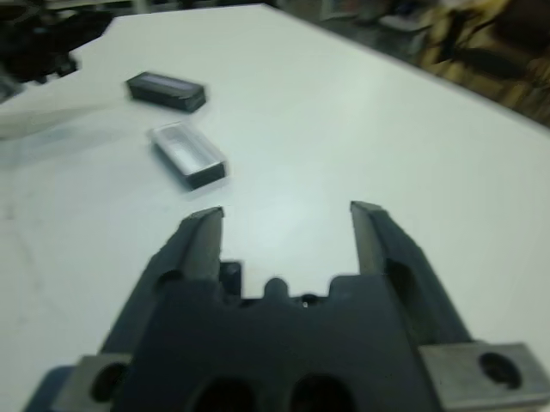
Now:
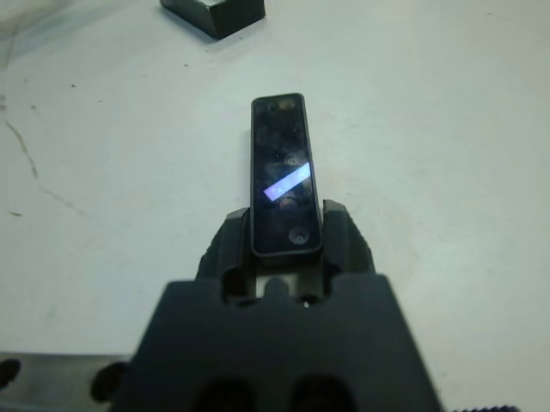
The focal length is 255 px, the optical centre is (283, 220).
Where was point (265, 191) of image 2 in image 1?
hidden
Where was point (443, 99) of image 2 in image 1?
[325, 262]
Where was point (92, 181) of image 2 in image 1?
[84, 303]
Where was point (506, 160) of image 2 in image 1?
hidden
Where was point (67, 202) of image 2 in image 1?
[64, 319]
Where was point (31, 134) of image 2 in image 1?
[35, 251]
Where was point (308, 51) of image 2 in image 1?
[251, 210]
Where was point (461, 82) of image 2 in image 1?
[338, 251]
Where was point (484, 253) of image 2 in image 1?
hidden
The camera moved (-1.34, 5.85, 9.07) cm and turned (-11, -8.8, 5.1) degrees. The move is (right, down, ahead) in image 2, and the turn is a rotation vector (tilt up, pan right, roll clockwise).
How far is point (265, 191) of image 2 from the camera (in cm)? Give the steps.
In image 1: hidden, so can't triangulate
Depth ≈ 10.7 cm
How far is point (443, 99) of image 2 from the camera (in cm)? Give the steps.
In image 1: (325, 262)
Lens distortion: small
With the camera's turn undone = (325, 262) rotated by (11, 8.8, -5.1) degrees = (367, 208)
Disparity in y = 208 - 99 = 109 px
Pixels from centre = 208 - 220 = -12 px
Depth = (focal length · move down - pixels from centre · move ahead) / disparity = (255 · 5.85 - (-12) · 9.07) / 109 = (1491.75 - (-108.84)) / 109 = 1600.59 / 109 = 14.7 cm
